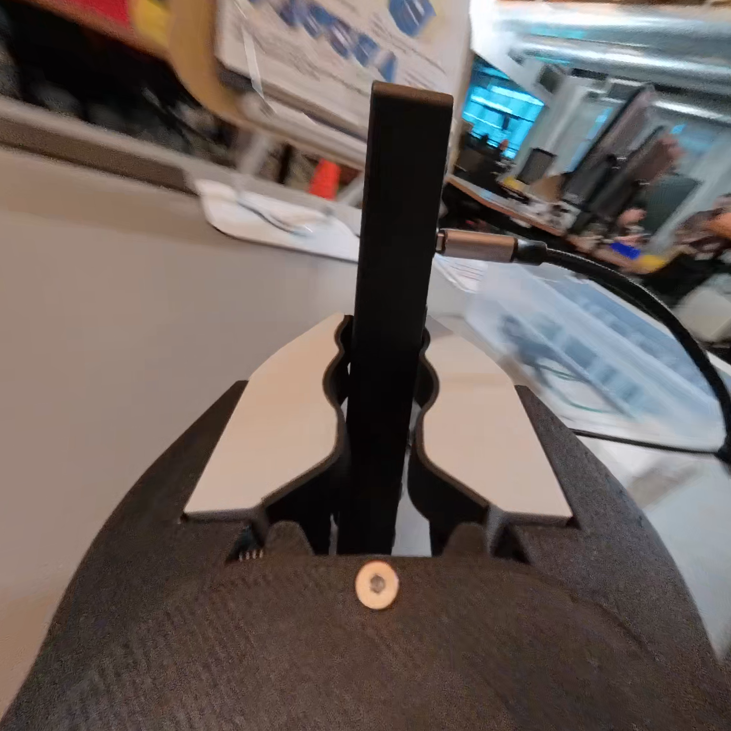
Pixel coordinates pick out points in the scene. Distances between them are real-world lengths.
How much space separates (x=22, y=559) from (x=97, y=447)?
2.01 inches

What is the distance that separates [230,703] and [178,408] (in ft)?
0.646

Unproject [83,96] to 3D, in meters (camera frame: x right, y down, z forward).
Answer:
(-1.356, -1.306, 1.708)

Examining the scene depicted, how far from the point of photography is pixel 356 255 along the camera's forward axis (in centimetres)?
51.2

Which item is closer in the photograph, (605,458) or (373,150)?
(373,150)

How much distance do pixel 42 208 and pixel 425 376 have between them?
0.391 m

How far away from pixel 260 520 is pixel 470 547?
0.036 meters

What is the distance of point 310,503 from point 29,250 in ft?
1.075

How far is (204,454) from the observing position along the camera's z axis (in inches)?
3.04

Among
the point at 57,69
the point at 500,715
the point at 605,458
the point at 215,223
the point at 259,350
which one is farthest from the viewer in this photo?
the point at 57,69

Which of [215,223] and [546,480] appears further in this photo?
[215,223]

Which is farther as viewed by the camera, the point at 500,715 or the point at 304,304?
the point at 304,304

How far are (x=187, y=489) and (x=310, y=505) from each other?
0.023 metres

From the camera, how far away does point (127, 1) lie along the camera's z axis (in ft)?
3.808

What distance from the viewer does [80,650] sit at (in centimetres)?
5.2

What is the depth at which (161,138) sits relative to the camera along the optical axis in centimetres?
286.9

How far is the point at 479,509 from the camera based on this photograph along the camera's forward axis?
6.5 centimetres

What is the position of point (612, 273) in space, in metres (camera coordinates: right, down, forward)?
(0.090, -0.034, 0.123)

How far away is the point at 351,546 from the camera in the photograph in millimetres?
131

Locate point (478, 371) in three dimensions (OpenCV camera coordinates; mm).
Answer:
(31, 1, 97)

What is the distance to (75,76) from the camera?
1547 millimetres

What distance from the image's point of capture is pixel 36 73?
4.558ft

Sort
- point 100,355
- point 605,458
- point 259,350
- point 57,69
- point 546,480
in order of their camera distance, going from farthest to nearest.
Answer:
point 57,69
point 605,458
point 259,350
point 100,355
point 546,480
